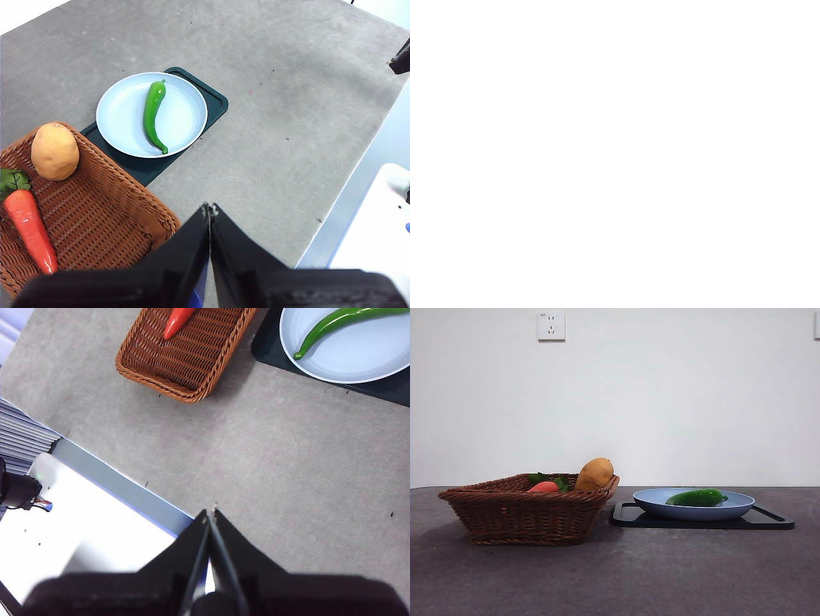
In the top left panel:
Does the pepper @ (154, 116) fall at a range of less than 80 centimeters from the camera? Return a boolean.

True

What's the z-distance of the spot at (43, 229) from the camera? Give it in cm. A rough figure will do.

41

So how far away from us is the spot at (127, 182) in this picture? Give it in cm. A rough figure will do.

42

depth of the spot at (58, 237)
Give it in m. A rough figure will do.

0.43

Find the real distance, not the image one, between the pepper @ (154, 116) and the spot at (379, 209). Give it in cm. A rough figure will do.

43

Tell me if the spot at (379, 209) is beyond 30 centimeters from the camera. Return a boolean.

True

